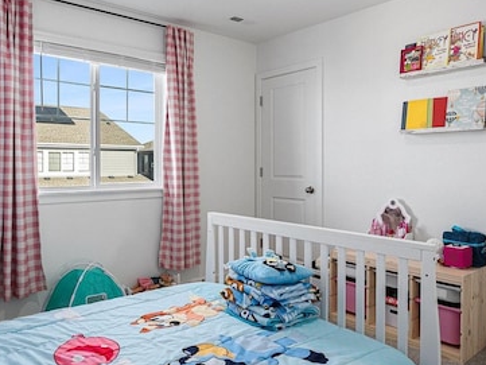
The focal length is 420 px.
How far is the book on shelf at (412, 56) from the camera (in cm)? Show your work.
Edges: (411, 43), (410, 72)
True size ~ 22.4 cm
Size in the image = sqrt((411 - 410)**2 + (72 - 43)**2) = 29 px
Distance = focal length * true size / size in the image = 420 * 22.4 / 29 = 324.4 cm
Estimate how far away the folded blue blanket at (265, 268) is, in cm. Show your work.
Edges: (228, 268), (311, 268)
True size ~ 37.5 cm
Size in the image = 311 - 228 = 83 px
Distance = focal length * true size / size in the image = 420 * 37.5 / 83 = 189.8 cm
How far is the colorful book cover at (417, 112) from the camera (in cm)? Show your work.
Edges: (417, 99), (417, 130)
True size ~ 23.3 cm
Size in the image = 130 - 99 = 31 px
Distance = focal length * true size / size in the image = 420 * 23.3 / 31 = 315.7 cm
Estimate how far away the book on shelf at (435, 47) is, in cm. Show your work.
Edges: (436, 32), (436, 70)
True size ~ 27.2 cm
Size in the image = 70 - 32 = 38 px
Distance = focal length * true size / size in the image = 420 * 27.2 / 38 = 300.6 cm
